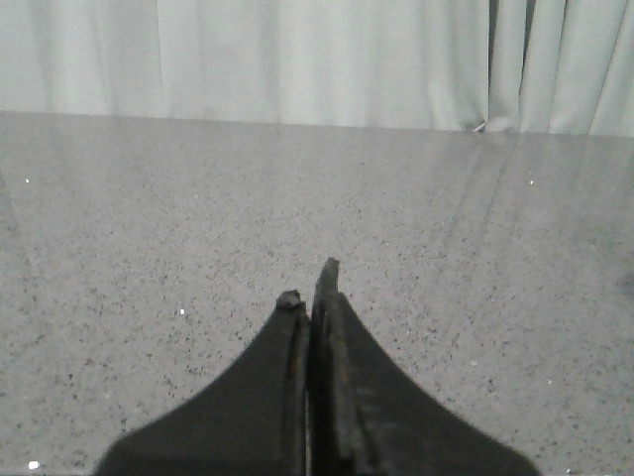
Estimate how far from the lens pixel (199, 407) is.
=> About 68 mm
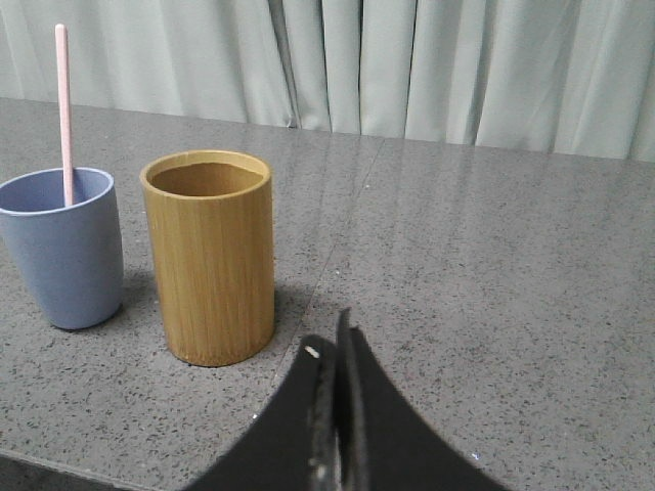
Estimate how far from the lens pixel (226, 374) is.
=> About 347 mm
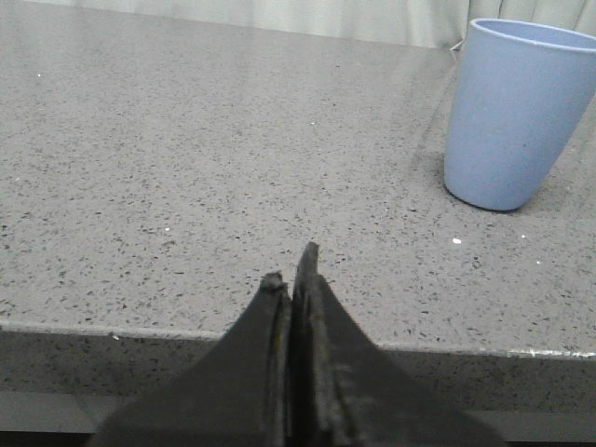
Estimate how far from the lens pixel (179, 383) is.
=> About 67 mm
